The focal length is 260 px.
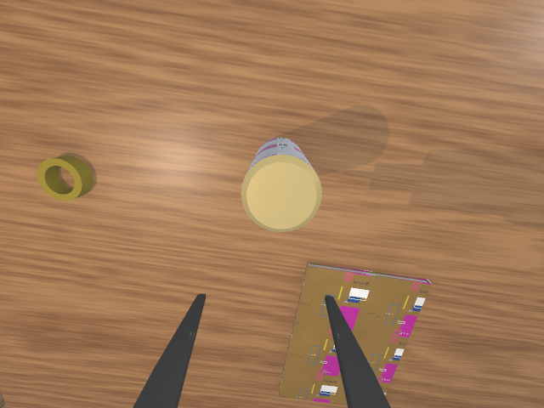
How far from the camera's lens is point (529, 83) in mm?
266

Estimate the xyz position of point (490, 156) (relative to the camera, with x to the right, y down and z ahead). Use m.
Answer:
(0.240, -0.052, 0.290)

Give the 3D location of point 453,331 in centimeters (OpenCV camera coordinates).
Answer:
(25.4, 17.8, 36.9)

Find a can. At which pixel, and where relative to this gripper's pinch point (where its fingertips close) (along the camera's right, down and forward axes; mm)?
(280, 187), offset (9, -59, 28)

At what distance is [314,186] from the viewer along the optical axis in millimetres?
166

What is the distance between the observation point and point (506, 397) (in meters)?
0.41

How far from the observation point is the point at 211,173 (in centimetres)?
30.1

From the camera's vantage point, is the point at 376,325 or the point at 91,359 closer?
the point at 376,325

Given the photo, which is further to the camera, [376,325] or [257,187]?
[376,325]

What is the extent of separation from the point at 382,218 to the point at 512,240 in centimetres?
16.6

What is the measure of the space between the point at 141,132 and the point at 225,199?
0.12 m

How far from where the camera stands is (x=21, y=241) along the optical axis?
0.33 metres

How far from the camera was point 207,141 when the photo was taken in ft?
0.95

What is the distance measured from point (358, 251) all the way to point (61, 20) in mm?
399

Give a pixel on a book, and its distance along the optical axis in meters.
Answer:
(370, 318), 0.352 meters

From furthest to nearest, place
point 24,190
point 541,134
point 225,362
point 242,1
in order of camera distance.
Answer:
1. point 225,362
2. point 24,190
3. point 541,134
4. point 242,1

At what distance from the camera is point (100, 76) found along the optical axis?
27.0 cm

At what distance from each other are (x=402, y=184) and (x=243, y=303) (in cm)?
25.2

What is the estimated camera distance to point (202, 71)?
0.877ft
